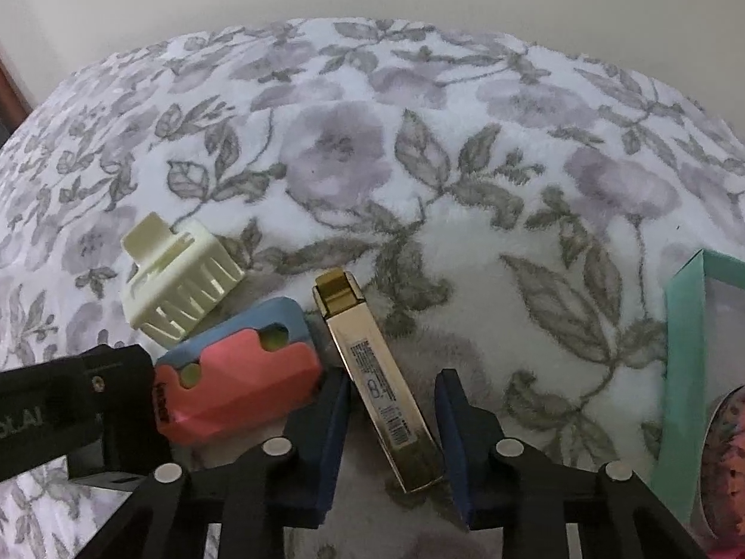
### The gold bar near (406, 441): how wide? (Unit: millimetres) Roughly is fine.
14 millimeters

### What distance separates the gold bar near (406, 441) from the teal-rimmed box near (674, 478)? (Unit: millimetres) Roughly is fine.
97 millimeters

